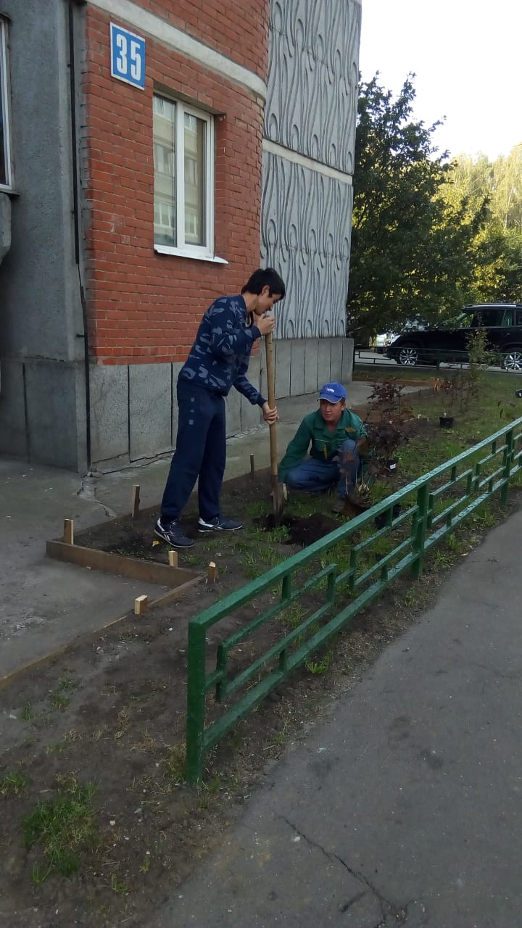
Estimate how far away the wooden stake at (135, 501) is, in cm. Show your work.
Edges: (137, 484), (135, 519)
Physical size ≈ 23.7 cm
Size in pixels = √((137 − 135)² + (519 − 484)²) = 35 px
Focal length ≈ 690 px
Depth = focal length × physical size / size in pixels = 690 × 23.7 / 35 = 467.2 cm
